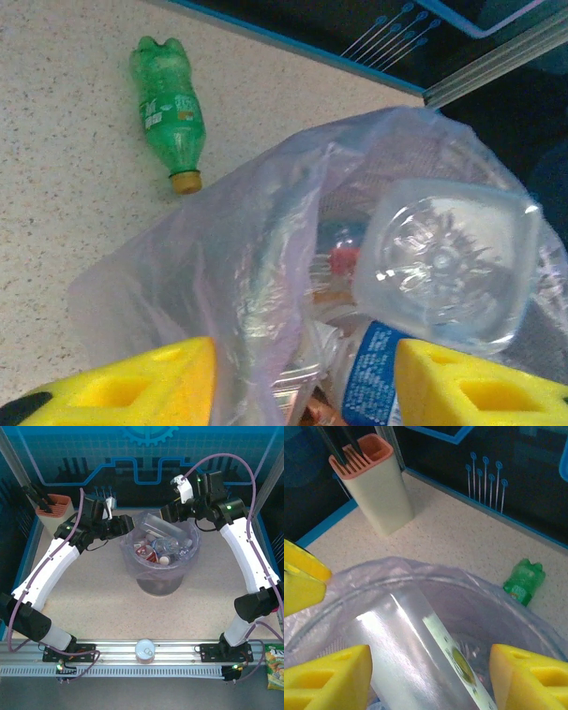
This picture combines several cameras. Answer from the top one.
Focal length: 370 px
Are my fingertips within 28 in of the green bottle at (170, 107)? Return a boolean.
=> True
